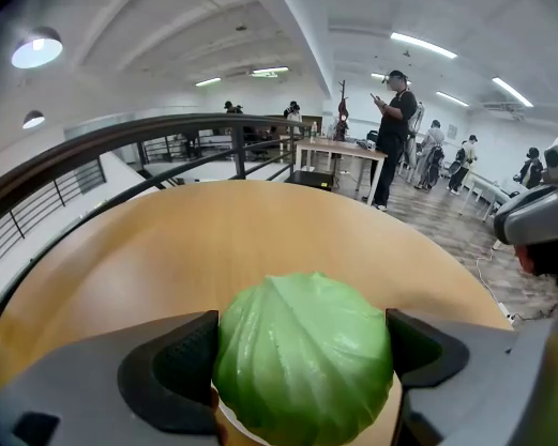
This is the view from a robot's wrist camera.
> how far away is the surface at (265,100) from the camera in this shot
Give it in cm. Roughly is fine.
513 centimetres
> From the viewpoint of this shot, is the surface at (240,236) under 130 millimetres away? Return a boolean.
false
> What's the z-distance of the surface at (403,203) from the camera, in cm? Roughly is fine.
229 centimetres
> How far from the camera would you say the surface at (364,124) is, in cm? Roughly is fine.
494 centimetres
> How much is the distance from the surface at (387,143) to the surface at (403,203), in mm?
1304 millimetres
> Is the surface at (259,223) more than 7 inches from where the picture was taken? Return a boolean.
true
